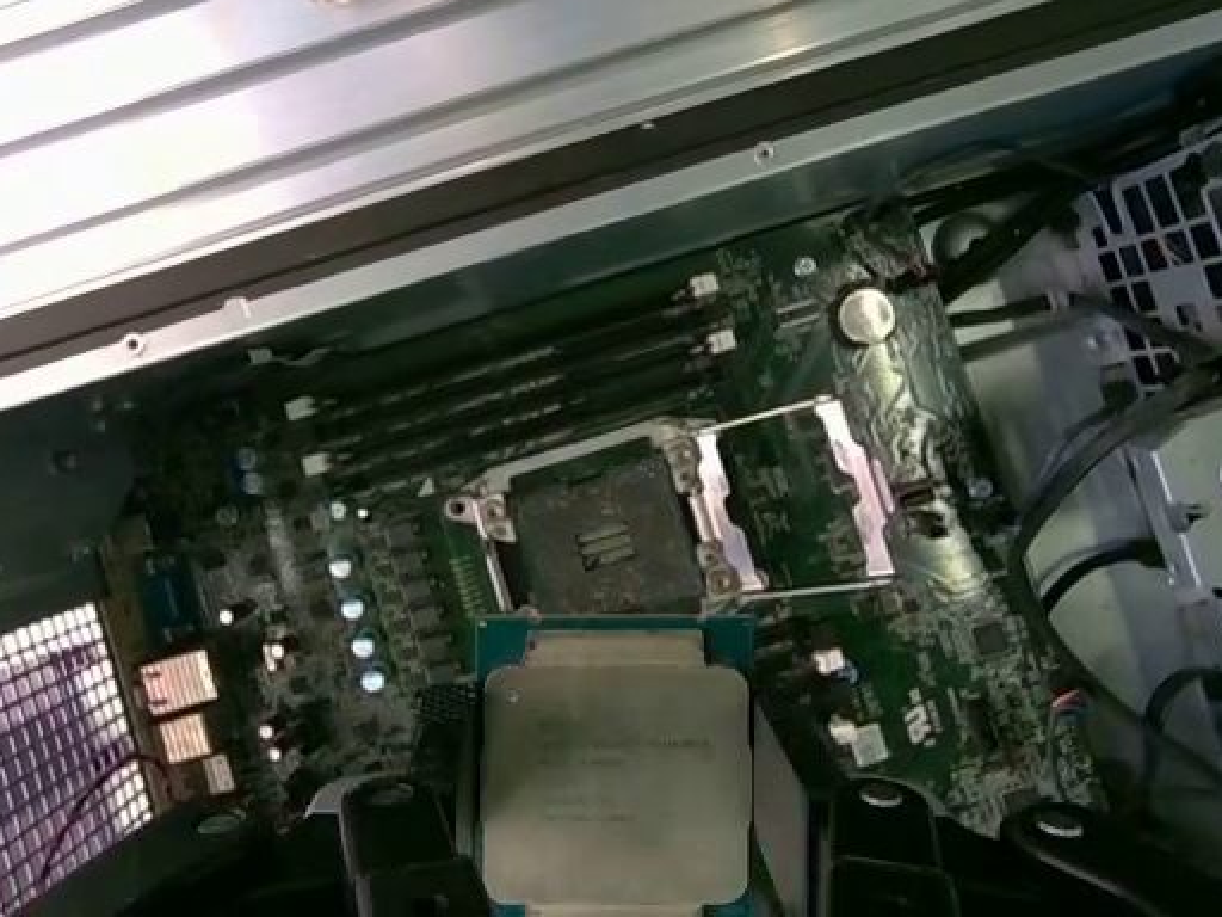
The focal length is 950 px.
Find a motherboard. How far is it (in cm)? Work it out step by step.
Pixel: (731, 428)
Opposite edges: (143, 701), (1003, 503)
Size in pixels = √((1003 - 143)² + (701 - 503)²) = 882 px
Physical size ≈ 30.3 cm
Depth = focal length · physical size / size in pixels = 950 · 30.3 / 882 = 32.6 cm
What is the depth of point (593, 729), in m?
0.150
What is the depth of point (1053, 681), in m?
0.333
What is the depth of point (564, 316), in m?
0.344
